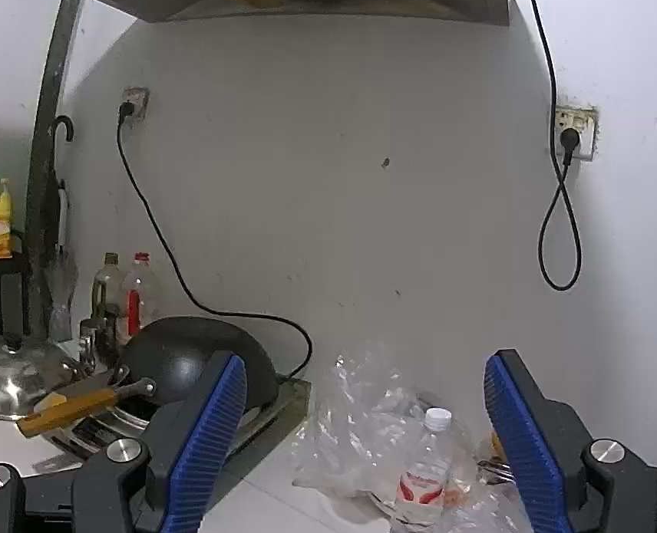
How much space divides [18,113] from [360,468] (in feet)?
4.352

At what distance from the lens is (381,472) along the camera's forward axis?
59.9cm

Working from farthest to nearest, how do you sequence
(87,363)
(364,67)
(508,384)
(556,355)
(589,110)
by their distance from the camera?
(87,363), (364,67), (556,355), (589,110), (508,384)

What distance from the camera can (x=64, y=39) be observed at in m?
1.094

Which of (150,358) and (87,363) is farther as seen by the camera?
(87,363)

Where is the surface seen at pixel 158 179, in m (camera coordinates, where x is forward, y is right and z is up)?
(1.070, -0.410, 0.202)

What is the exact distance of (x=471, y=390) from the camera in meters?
0.841

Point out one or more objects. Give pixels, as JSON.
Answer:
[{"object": "black wok", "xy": [198, 355]}]

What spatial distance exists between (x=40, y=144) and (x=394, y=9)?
3.308 feet

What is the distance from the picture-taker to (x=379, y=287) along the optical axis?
2.922 feet

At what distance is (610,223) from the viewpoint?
0.718 metres

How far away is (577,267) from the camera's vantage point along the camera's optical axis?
74.8 cm

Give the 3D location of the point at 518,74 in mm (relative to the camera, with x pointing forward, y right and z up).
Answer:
(753, 341, 346)

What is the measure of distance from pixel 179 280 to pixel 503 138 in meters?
0.768

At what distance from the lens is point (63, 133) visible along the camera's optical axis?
3.867 ft

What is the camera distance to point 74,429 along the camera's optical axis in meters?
0.634

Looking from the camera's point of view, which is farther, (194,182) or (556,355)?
(194,182)

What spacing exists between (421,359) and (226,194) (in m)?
0.532
